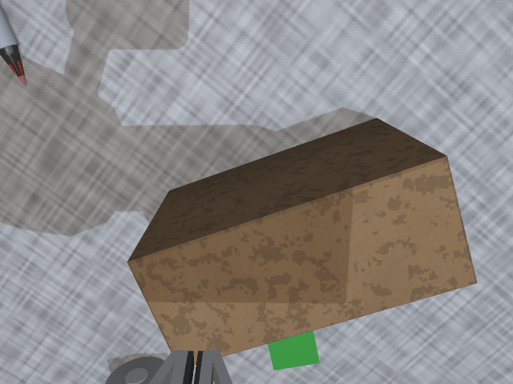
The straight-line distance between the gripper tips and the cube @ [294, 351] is 12.3 centimetres.
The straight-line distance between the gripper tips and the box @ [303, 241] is 5.1 centimetres.
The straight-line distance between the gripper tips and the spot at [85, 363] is 17.2 centimetres.
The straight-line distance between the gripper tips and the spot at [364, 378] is 17.4 centimetres.
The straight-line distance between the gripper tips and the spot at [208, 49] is 13.5 centimetres.
